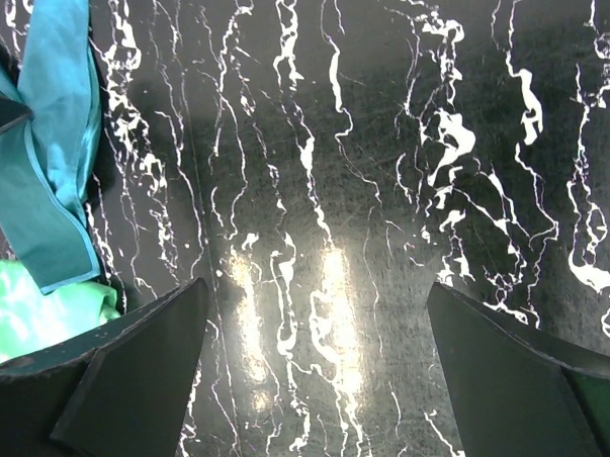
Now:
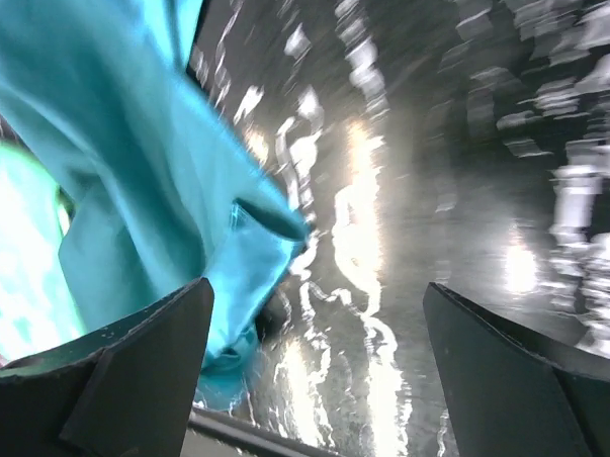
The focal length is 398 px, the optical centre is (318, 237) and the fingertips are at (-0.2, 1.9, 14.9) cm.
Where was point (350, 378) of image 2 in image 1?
[325, 438]
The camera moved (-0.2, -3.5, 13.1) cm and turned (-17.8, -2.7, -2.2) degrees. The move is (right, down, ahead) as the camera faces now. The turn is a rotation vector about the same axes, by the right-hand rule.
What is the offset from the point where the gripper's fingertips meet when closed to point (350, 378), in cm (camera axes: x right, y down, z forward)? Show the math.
In image 1: (325, 438)
Lens distortion: small
Corrected for the turn = (325, 438) rotated by (17.8, 2.7, 2.2) degrees = (338, 301)
Shift in y = 301 − 378 = -77 px
Pixels from centre = 301 − 237 = 64 px
Depth = (focal length × move down − pixels from centre × move ahead) ÷ shift = (398 × (-3.5) − 64 × 13.1) ÷ (-77) = (-1393 − 838.4) ÷ (-77) = -2231.4 ÷ (-77) = 29.0 cm
Right of the camera = (x − centre x) × depth ÷ focal length = (350 − 318) × 29.0 ÷ 398 = 2.3 cm
Down from the camera = (y − centre y) × depth ÷ focal length = (378 − 237) × 29.0 ÷ 398 = 10.3 cm
From the fingertips = (right, down, depth) − fingertips = (2.3, 10.3, 29.0) − (-0.2, 1.9, 14.9) = (2.5, 8.4, 14.1) cm
Between the fingers? no
